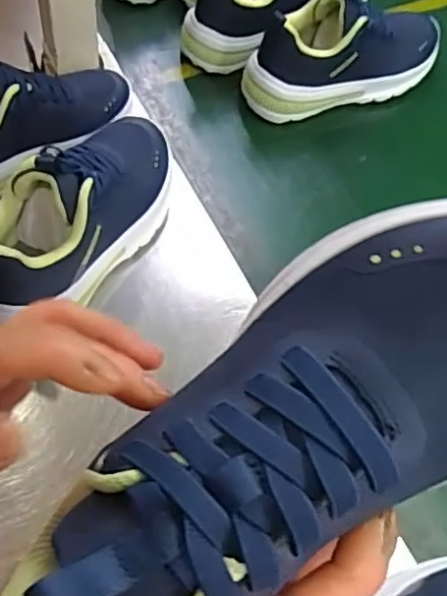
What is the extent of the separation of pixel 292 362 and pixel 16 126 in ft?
1.094

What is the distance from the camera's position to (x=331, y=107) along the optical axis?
0.624 metres

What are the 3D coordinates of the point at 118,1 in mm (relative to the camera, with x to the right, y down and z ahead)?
(-121, -332, 680)

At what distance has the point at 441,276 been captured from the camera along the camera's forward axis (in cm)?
18.7

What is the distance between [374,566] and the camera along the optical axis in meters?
0.194

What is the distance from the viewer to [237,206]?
0.566 m

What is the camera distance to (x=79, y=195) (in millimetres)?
400

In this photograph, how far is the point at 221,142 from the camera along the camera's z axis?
61.1 cm

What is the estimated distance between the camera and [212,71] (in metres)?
0.641

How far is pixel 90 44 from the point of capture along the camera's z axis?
54.5cm

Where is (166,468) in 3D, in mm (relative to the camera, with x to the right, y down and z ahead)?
(-17, 47, 179)

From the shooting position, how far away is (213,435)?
0.185 metres

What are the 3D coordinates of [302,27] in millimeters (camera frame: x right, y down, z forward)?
(70, -258, 597)

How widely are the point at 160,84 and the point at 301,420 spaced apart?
0.517 m
